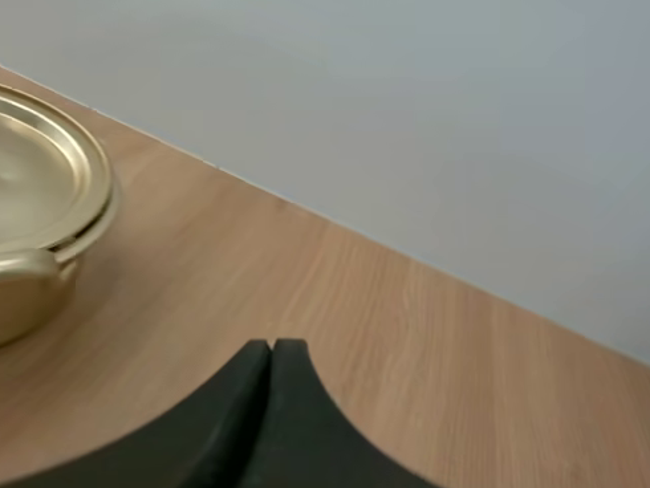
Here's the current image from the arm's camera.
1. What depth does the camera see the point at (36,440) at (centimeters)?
24.0
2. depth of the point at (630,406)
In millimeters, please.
431
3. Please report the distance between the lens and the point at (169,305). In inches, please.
13.2
